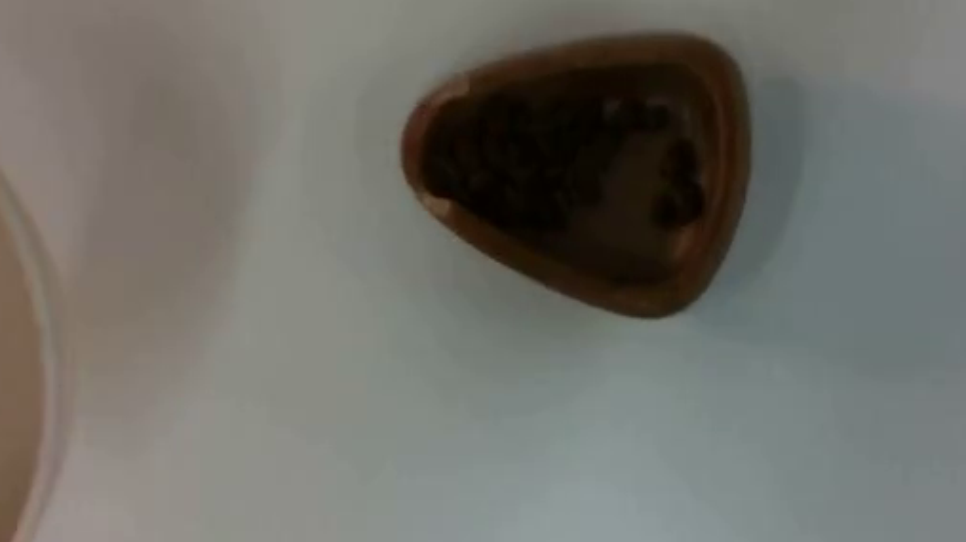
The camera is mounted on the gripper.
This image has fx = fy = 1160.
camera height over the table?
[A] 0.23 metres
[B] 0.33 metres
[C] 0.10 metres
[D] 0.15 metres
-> [B] 0.33 metres
